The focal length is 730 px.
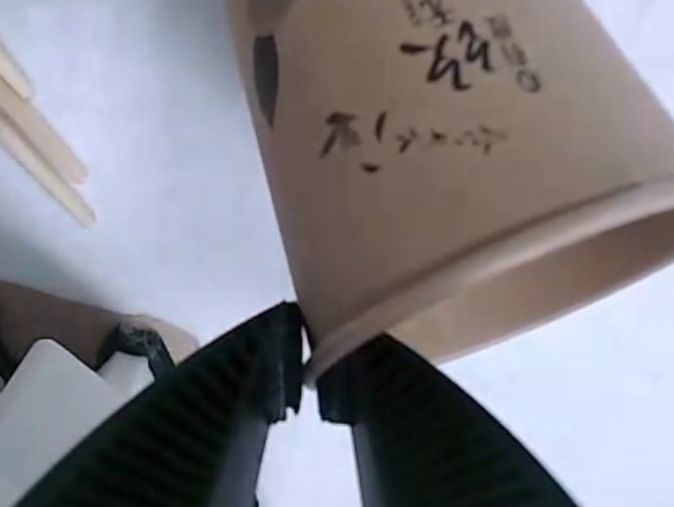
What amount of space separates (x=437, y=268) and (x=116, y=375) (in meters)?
0.152

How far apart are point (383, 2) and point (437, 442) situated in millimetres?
64

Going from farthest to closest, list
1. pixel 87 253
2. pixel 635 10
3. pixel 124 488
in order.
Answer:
1. pixel 87 253
2. pixel 635 10
3. pixel 124 488

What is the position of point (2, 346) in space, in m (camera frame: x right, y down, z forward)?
(-0.105, 0.029, 0.235)

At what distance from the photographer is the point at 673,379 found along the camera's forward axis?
0.221 m

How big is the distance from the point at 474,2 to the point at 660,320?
0.466ft

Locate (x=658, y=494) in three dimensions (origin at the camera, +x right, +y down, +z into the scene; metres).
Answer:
(0.106, 0.080, 0.243)

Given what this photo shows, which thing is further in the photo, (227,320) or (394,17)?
(227,320)

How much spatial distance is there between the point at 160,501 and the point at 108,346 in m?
0.146

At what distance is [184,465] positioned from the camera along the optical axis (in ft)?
0.313

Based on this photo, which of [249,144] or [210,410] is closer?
[210,410]

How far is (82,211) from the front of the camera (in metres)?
0.208

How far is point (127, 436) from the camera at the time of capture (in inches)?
3.90

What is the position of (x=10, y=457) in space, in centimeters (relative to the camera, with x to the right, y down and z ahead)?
(-7.2, 4.5, 16.7)

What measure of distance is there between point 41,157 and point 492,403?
0.494 feet

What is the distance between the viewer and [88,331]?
0.229 metres

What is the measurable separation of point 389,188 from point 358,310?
0.70 inches

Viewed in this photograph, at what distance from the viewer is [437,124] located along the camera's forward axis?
0.327 ft

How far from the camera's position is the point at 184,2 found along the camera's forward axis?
0.590 feet

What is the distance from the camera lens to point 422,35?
0.104 m

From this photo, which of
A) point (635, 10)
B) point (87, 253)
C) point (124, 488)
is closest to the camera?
point (124, 488)

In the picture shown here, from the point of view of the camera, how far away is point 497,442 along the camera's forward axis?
0.323 feet

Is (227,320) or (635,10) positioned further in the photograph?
(227,320)
